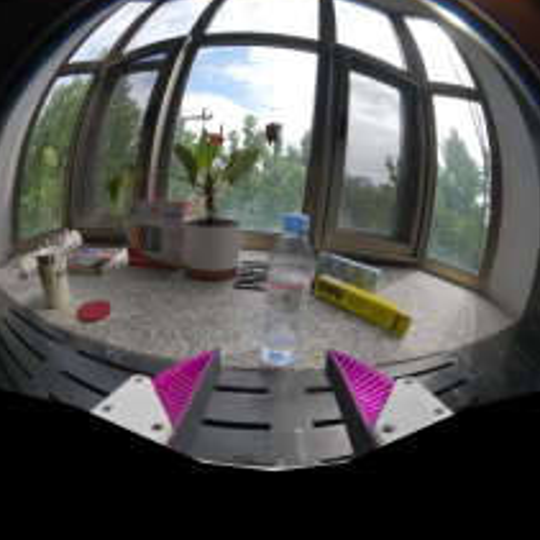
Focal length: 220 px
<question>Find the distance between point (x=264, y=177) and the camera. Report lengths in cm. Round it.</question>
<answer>~92 cm</answer>
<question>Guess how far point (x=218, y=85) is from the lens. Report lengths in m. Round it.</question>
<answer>~0.75 m</answer>
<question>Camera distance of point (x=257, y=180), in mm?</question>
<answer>~918 mm</answer>
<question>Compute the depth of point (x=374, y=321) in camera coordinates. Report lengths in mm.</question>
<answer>~452 mm</answer>
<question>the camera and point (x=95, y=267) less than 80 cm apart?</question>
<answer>yes</answer>
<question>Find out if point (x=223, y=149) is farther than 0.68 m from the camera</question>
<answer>yes</answer>
